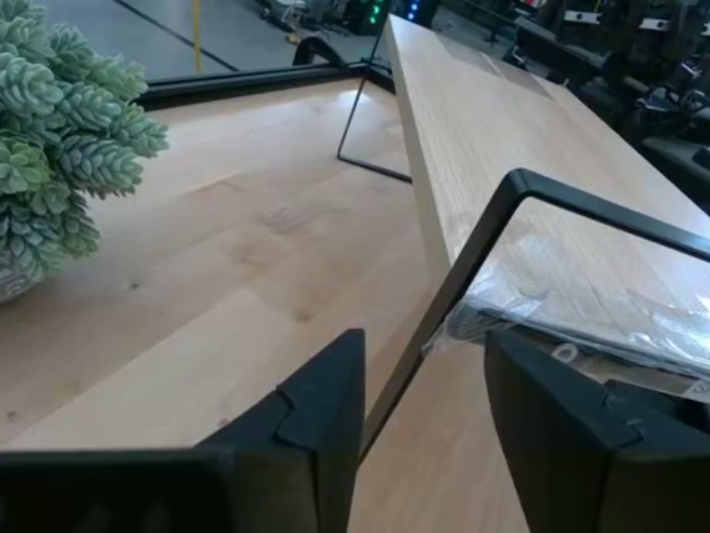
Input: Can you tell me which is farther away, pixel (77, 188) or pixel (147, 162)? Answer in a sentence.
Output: Between pixel (147, 162) and pixel (77, 188), the one that lies farther from the camera is pixel (147, 162).
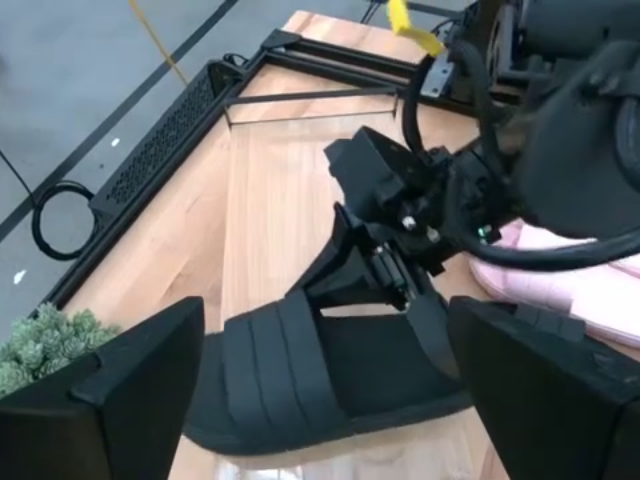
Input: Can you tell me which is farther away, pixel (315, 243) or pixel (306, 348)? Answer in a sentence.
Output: Between pixel (306, 348) and pixel (315, 243), the one that lies farther from the camera is pixel (315, 243).
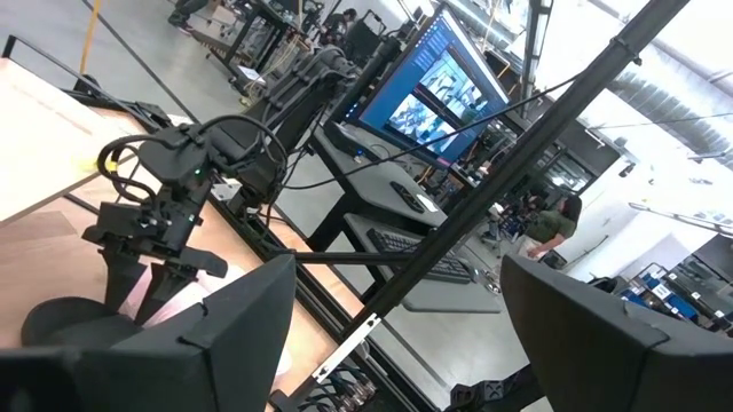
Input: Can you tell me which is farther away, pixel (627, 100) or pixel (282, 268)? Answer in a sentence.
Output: Between pixel (282, 268) and pixel (627, 100), the one that lies farther from the camera is pixel (627, 100).
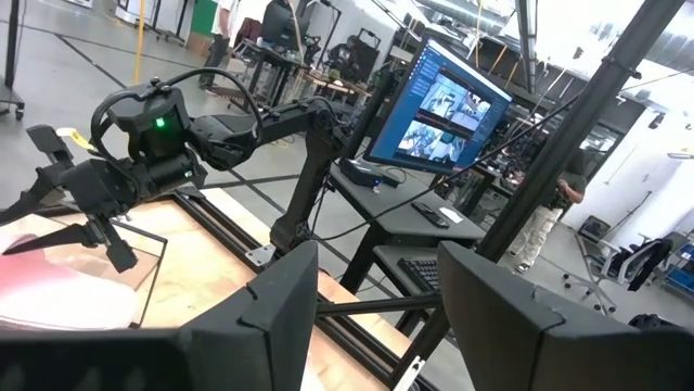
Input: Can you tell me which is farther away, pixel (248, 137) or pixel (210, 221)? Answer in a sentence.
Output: Between pixel (210, 221) and pixel (248, 137), the one that lies farther from the camera is pixel (210, 221).
